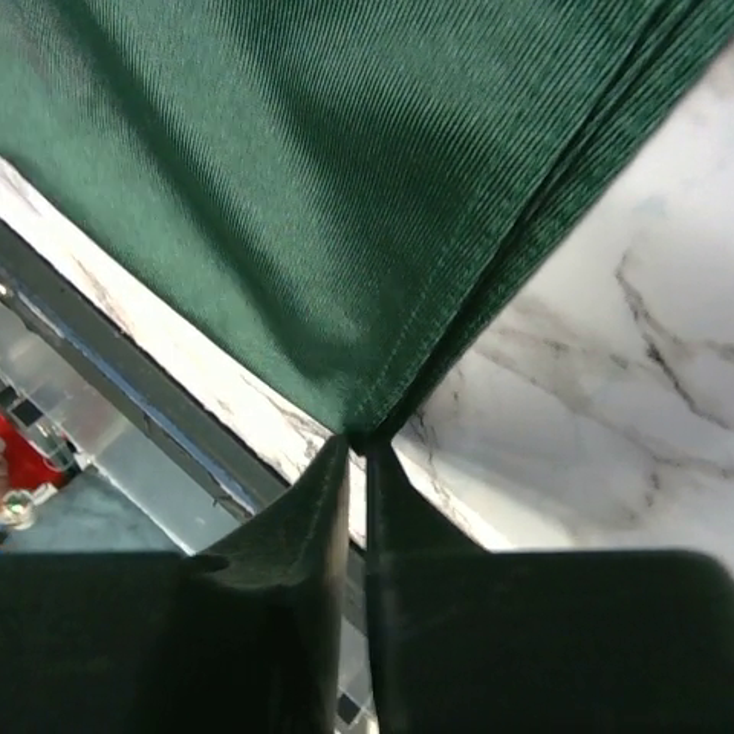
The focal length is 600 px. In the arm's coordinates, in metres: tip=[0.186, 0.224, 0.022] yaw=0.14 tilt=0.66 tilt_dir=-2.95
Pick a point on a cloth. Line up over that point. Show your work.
Cloth: at (337, 179)
Going straight down, the gripper lands at: (373, 433)
Gap right in the picture ≈ -0.005 m
Gap up in the picture ≈ 0.072 m
Picture right, in the arm's axes = (cos(yaw), sin(yaw)) = (cos(0.14), sin(0.14)) = (0.990, 0.140)
Picture up, in the arm's axes = (-sin(yaw), cos(yaw)) = (-0.140, 0.990)
Move = gap right × picture right + gap up × picture up = -0.005 × (0.990, 0.140) + 0.072 × (-0.140, 0.990) = (-0.015, 0.071) m
Target = tip + move = (0.186, 0.224) + (-0.015, 0.071) = (0.171, 0.295) m
Distance to move = √((-0.015)² + 0.071²) = 0.073 m
Lined up before the move (within 0.02 m)? 0.073 ≥ 0.02, so no
